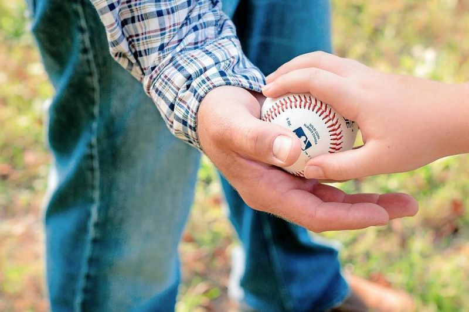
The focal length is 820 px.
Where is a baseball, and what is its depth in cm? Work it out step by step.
Position in the image: (310, 126)
Edges: (264, 101), (351, 148)
Apparent size = √((351 - 264)² + (148 - 101)²) = 99 px
True size ≈ 7.3 cm
Depth = focal length × true size / apparent size = 820 × 7.3 / 99 = 60.5 cm
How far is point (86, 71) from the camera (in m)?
0.634
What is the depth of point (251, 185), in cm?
60.1
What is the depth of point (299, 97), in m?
0.606
